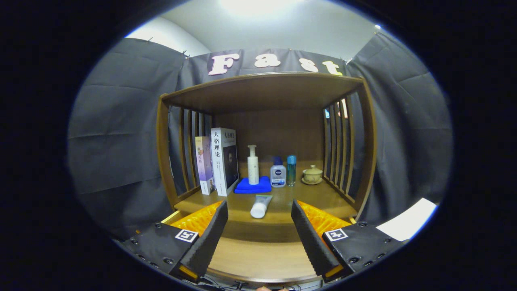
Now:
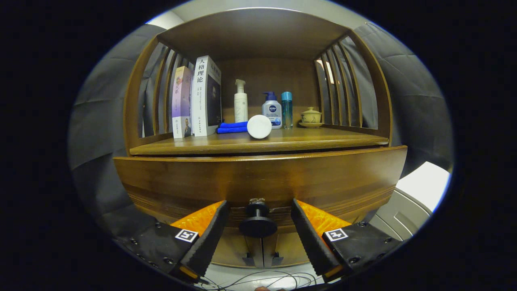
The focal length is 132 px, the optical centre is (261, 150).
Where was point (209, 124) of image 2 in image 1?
[228, 187]
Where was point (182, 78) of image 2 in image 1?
[202, 149]
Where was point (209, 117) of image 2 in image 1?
[228, 180]
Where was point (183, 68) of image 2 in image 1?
[201, 137]
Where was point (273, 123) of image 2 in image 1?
[278, 183]
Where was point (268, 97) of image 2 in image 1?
[275, 162]
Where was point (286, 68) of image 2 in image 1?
[295, 121]
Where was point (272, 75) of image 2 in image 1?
[282, 130]
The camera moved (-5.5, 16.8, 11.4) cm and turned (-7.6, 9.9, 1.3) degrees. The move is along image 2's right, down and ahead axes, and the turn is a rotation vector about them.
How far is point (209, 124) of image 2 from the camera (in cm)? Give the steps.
In image 1: (228, 187)
Lens distortion: too large to triangulate
Depth: about 31.8 cm
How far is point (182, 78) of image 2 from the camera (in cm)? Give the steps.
In image 1: (202, 149)
Lens distortion: too large to triangulate
Depth: about 25.1 cm
